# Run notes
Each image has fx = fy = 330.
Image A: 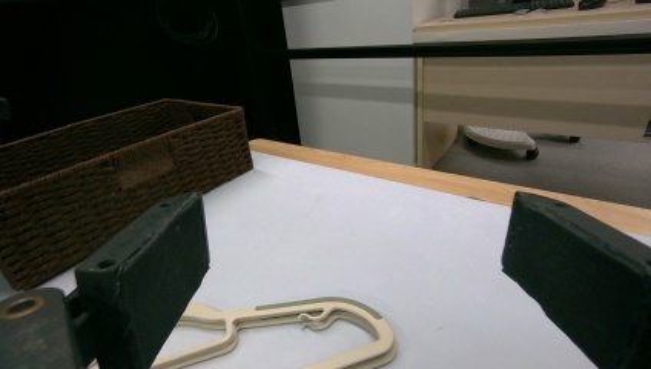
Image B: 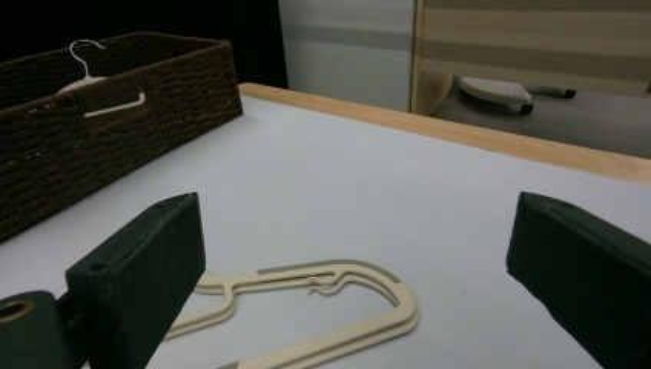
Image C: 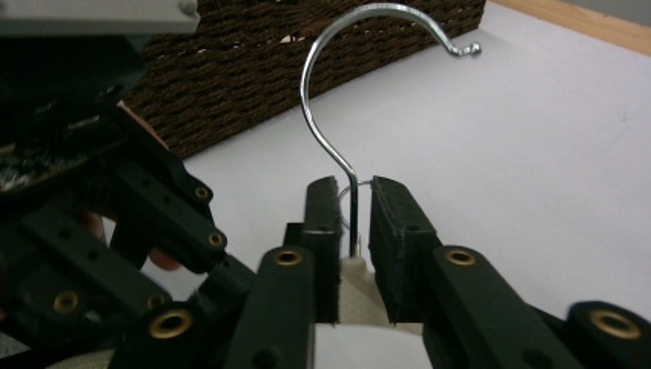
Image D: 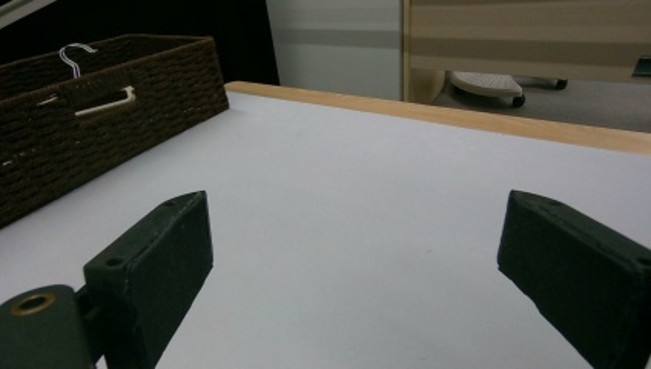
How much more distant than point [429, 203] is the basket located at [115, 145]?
around 13.0 cm

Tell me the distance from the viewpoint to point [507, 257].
around 9.4 cm

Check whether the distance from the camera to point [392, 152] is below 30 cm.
no

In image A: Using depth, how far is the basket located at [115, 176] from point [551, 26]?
around 131.4 cm

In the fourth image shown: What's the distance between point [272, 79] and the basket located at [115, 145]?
around 138.1 cm

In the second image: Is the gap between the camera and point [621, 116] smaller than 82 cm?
no

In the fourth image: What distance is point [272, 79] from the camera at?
around 173.9 cm

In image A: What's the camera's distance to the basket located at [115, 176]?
around 44.6 cm

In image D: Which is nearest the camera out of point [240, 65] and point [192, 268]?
point [192, 268]

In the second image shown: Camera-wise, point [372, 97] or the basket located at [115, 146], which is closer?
the basket located at [115, 146]

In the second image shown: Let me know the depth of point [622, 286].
around 6.3 cm

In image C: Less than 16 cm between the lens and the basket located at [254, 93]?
no

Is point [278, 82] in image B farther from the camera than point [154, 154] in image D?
yes

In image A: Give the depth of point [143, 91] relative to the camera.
around 121.6 cm

